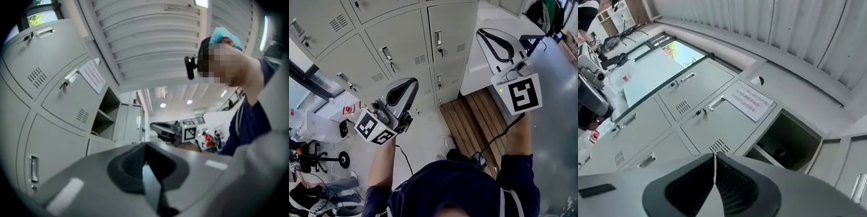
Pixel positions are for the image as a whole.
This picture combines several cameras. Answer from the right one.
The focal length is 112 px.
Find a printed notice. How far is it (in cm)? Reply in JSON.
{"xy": [749, 101], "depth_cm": 56.0}
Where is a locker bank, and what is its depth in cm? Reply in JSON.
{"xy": [693, 112], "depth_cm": 56.3}
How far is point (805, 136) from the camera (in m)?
0.46
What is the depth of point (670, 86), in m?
0.70
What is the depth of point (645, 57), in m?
2.69
